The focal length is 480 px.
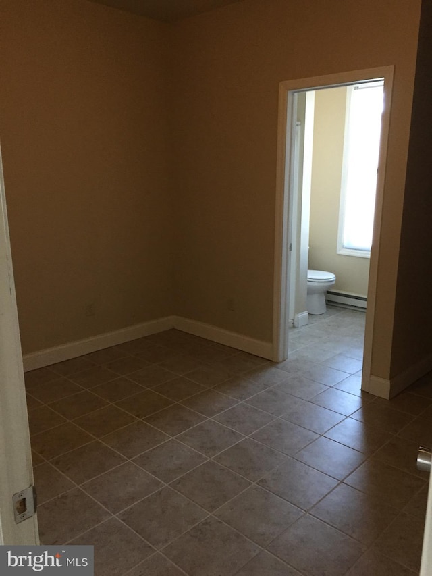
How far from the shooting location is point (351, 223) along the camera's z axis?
5484mm

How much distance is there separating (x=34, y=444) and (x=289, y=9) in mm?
3277

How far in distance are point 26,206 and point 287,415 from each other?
7.84ft

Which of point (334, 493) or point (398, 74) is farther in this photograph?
point (398, 74)

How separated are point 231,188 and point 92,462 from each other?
2.39 metres

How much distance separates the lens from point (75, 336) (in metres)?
4.05

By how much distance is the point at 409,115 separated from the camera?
9.44 ft

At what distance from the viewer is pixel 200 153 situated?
420 cm

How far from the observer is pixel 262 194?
3.80 meters

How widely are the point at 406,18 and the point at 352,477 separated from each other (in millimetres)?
2594

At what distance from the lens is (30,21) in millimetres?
3357

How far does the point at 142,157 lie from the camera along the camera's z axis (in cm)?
425

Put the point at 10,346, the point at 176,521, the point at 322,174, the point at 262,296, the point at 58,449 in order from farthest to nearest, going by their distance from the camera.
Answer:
the point at 322,174, the point at 262,296, the point at 58,449, the point at 176,521, the point at 10,346

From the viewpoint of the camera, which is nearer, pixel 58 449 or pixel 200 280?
pixel 58 449

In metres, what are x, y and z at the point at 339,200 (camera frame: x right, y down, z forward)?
(1.41, -0.99, 5.50)

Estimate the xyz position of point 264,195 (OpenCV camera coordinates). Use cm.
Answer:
(38, -73, 379)

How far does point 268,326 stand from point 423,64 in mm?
2142

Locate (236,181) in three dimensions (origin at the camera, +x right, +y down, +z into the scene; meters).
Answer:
(0.17, -0.88, 3.96)

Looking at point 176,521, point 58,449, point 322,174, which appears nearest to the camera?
point 176,521

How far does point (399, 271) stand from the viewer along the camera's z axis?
3.13 m

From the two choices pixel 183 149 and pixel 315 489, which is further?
pixel 183 149

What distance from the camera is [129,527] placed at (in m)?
2.15

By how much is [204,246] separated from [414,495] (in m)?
2.67
